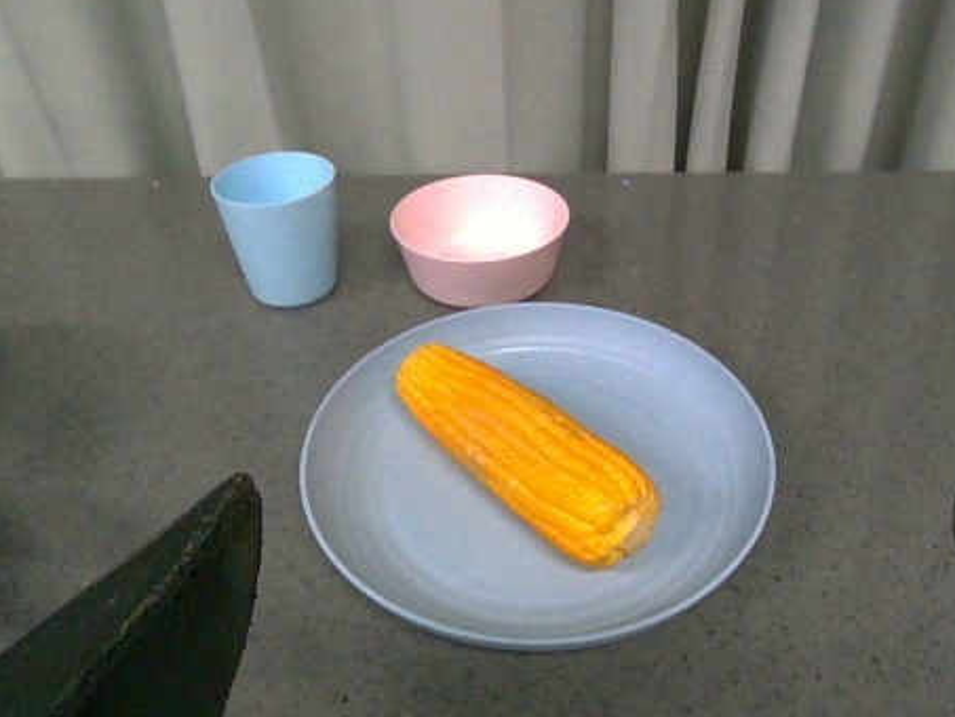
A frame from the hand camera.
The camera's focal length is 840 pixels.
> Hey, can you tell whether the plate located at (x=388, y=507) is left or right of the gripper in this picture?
Left.
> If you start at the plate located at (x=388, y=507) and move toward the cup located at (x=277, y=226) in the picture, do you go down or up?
Up.
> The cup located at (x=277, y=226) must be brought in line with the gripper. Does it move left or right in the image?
Right.
